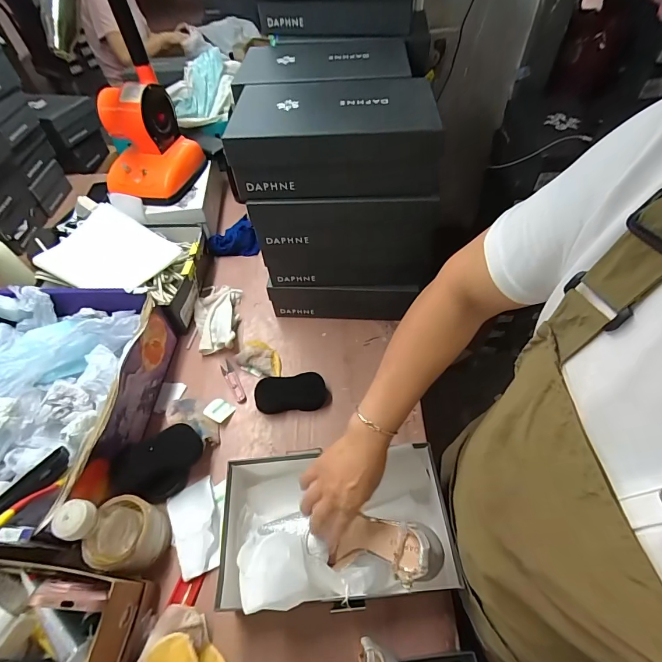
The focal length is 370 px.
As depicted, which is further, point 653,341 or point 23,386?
point 23,386

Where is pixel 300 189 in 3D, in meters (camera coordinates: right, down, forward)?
(-0.045, -0.211, 0.551)

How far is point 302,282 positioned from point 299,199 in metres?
0.183

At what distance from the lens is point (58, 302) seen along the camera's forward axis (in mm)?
669

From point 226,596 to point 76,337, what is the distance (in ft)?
1.561

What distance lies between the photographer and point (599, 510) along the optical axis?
0.217 m

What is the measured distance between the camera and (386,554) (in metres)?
0.475

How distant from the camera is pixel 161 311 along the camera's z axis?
0.694 metres

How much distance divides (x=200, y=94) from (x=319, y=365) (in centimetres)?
84.7

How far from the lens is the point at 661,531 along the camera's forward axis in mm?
193

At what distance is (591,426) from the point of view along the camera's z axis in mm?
224

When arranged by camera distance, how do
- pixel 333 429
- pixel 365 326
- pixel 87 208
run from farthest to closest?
pixel 87 208
pixel 365 326
pixel 333 429

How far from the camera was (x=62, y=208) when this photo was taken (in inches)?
42.36

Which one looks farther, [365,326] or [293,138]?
[365,326]

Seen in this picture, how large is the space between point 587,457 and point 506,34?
1123mm

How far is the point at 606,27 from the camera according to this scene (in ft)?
3.114

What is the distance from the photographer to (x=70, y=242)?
814 mm

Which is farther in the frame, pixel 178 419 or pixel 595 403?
pixel 178 419

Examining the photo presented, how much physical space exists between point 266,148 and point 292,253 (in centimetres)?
18.9

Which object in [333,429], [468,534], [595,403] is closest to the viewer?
[595,403]

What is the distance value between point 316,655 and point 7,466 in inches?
20.22

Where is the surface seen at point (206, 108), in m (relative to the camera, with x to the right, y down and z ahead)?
(-0.348, -0.621, 1.034)

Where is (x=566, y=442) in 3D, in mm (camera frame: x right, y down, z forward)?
(152, 71, 238)
